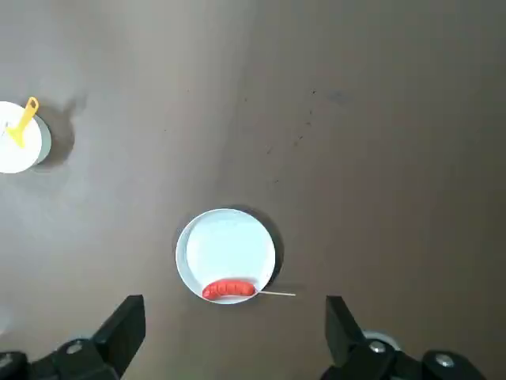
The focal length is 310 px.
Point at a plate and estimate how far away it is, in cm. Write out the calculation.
Position in the image: (225, 243)
Endpoints: (175, 256), (274, 256)
Size in the image = 274 − 175 = 99 px
Actual size ≈ 18.3 cm
Depth = focal length × actual size ÷ size in the image = 310 × 18.3 ÷ 99 = 57.3 cm
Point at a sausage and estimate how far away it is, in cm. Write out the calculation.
Position in the image: (220, 288)
Endpoints: (202, 291), (253, 285)
Size in the image = √((253 − 202)² + (291 − 285)²) = 51 px
Actual size ≈ 9.4 cm
Depth = focal length × actual size ÷ size in the image = 310 × 9.4 ÷ 51 = 57.1 cm
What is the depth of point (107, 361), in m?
0.10
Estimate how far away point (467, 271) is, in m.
0.58
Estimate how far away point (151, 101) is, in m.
0.55
